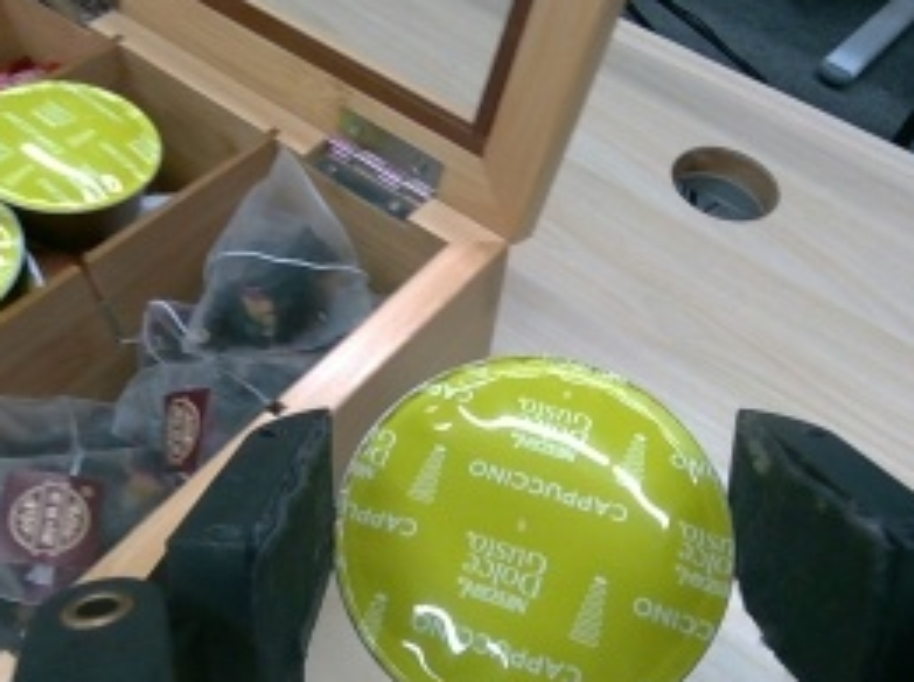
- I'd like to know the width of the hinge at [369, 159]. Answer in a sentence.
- The physical width of the hinge at [369, 159] comes out to 0.020 m.
